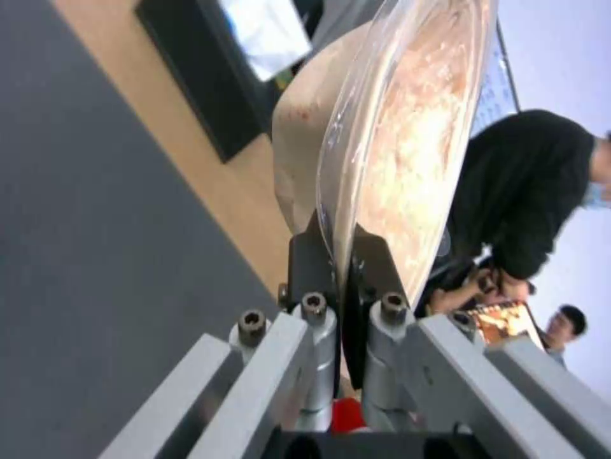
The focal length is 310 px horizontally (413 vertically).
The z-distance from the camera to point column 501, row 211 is 40in.
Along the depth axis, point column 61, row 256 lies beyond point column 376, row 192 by 3in.
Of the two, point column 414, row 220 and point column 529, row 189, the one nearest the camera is point column 414, row 220.
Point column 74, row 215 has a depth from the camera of 11in.
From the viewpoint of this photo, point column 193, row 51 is 16in away.
